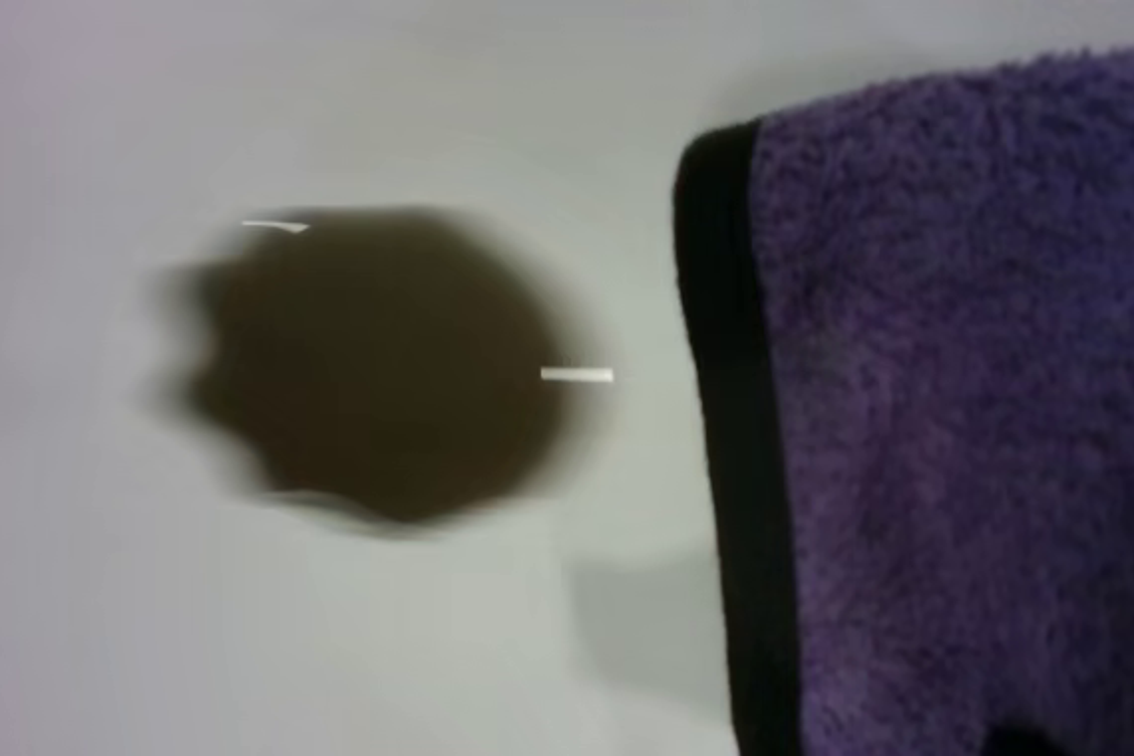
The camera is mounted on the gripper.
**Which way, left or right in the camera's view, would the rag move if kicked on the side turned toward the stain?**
Right.

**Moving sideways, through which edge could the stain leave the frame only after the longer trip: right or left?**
Right.

